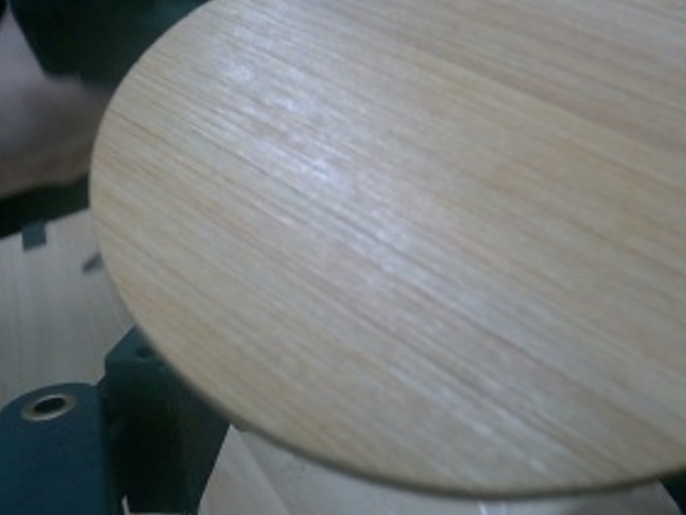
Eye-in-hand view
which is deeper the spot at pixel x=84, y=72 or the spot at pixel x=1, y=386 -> Measured from the camera, the farther of the spot at pixel x=84, y=72 and the spot at pixel x=1, y=386 is the spot at pixel x=1, y=386.
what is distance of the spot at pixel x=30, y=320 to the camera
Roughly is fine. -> The distance between the camera and the spot at pixel x=30, y=320 comes out to 0.42 meters.
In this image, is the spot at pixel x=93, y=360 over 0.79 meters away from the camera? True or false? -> false
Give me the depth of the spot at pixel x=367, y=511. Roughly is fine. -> From the viewpoint of this photo, the spot at pixel x=367, y=511 is 0.27 meters away.
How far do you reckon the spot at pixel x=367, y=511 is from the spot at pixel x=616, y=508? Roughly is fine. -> The estimated distance from the spot at pixel x=616, y=508 to the spot at pixel x=367, y=511 is 0.12 meters.
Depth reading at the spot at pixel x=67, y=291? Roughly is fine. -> From the viewpoint of this photo, the spot at pixel x=67, y=291 is 0.45 meters away.
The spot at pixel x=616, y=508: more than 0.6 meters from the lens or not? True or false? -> false
